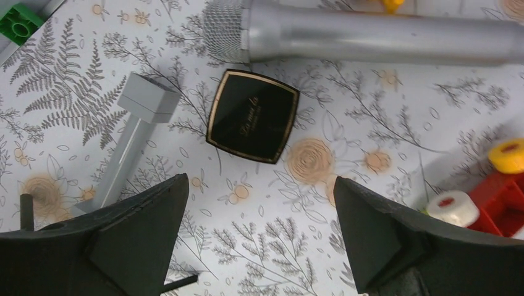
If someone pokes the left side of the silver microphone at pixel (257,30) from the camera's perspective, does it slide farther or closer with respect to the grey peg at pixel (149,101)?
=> farther
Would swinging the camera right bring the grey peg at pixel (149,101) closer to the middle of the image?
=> no
